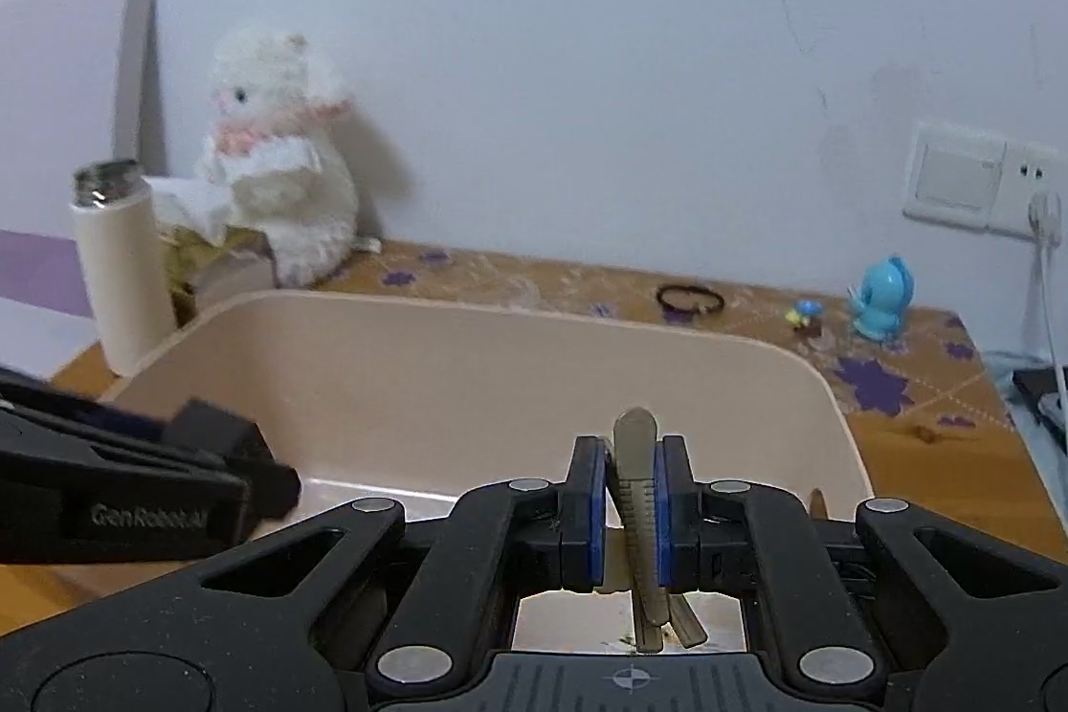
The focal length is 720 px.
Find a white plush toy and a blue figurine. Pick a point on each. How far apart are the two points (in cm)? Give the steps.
White plush toy: pixel (281, 185), depth ~ 53.3 cm
Blue figurine: pixel (881, 304), depth ~ 55.9 cm
Offset in the image plane ~ 49.8 cm
Depth offset = 55.9 - 53.3 = 2.6 cm
Total distance = sqrt(offset in the image plane**2 + depth offset**2) = sqrt(49.8**2 + 2.6**2) = 49.9 cm
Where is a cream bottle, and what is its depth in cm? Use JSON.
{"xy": [121, 271], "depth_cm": 39.7}
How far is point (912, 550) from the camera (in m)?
0.077
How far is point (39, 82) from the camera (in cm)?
57.7
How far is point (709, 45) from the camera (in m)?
0.567
